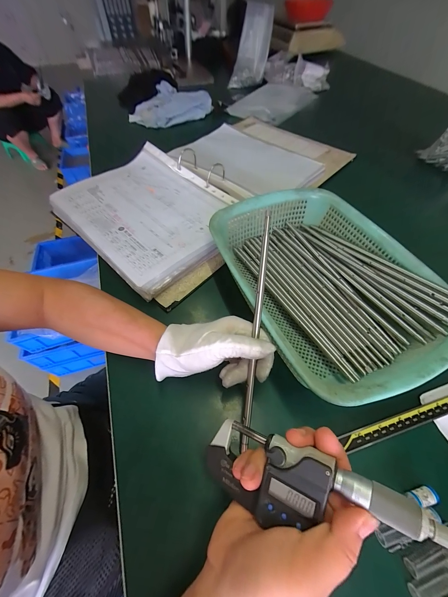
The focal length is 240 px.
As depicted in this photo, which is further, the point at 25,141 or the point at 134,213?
the point at 25,141

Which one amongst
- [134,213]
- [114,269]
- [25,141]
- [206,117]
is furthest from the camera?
[25,141]

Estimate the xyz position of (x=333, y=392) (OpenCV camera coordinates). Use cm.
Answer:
(9.6, 8.3, 20.6)

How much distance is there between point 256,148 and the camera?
556mm

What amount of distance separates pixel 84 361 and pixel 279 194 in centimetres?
93.8

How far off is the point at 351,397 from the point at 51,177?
6.525 ft

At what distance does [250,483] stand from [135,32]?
2.628 meters

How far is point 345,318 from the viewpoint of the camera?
0.308 meters

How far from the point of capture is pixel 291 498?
0.158m

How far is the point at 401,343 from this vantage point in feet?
0.926

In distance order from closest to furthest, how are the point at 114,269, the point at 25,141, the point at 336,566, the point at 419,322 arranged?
1. the point at 336,566
2. the point at 419,322
3. the point at 114,269
4. the point at 25,141

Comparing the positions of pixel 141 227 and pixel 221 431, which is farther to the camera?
pixel 141 227

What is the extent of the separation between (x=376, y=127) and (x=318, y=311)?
0.774m

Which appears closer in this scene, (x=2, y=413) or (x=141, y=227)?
(x=2, y=413)

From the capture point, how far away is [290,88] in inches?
26.81

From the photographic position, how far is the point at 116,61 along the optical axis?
31.69 inches

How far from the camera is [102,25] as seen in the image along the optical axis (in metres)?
1.751

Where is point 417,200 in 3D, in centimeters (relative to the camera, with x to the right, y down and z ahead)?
(49.4, -24.9, 59.9)

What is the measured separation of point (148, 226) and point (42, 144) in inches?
70.88

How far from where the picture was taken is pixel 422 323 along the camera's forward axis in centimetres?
27.1

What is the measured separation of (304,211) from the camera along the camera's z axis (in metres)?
0.401

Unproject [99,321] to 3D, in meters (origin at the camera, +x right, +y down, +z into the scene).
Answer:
(-0.143, 0.026, 0.272)

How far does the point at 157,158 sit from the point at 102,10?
224.9cm
